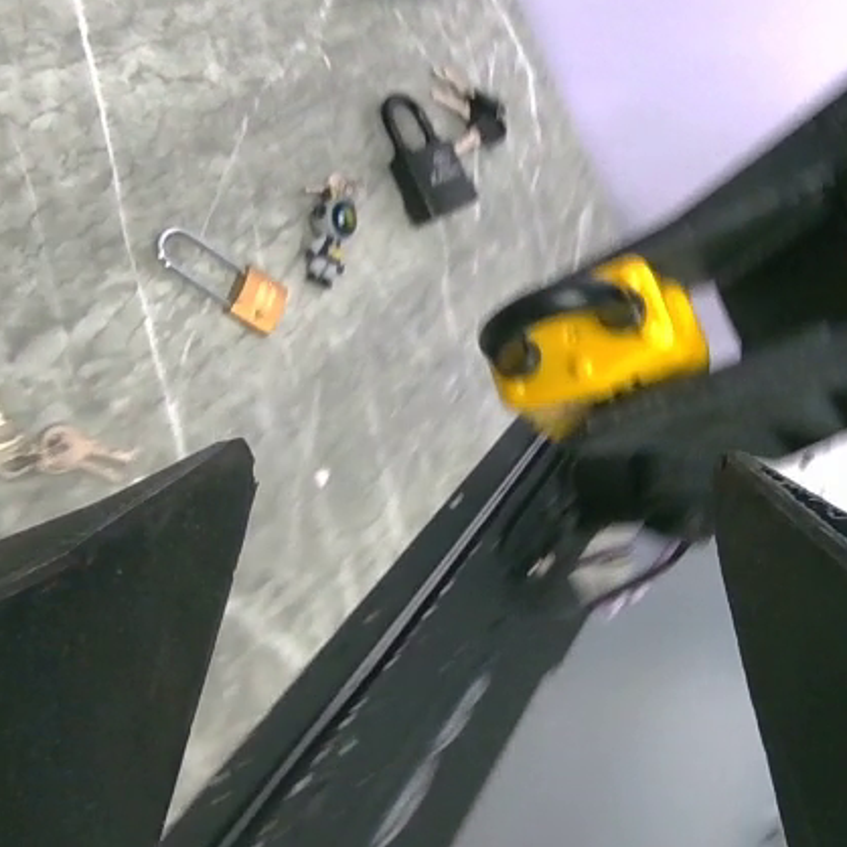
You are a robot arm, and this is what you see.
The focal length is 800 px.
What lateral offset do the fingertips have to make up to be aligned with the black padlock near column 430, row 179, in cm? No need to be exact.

left by 5 centimeters

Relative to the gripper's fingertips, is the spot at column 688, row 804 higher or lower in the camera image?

lower

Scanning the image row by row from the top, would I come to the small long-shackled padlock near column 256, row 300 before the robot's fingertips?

yes

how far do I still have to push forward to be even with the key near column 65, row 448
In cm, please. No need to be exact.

roughly 11 centimeters

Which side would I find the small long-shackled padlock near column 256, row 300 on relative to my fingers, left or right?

left

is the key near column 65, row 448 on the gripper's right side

no

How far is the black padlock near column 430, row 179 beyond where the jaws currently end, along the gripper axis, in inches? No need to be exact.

roughly 14 inches

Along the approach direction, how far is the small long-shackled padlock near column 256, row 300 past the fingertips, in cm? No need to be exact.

roughly 21 centimeters

